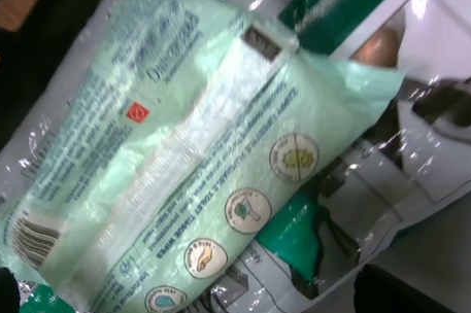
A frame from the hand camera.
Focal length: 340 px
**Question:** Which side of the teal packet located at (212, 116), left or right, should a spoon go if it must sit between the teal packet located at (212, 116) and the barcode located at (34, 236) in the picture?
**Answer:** left

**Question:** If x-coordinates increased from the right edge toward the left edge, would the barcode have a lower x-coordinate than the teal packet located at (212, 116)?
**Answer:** no

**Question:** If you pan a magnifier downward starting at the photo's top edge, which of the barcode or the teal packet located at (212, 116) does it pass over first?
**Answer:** the teal packet

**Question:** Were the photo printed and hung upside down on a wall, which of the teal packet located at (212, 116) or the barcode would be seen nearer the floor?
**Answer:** the teal packet

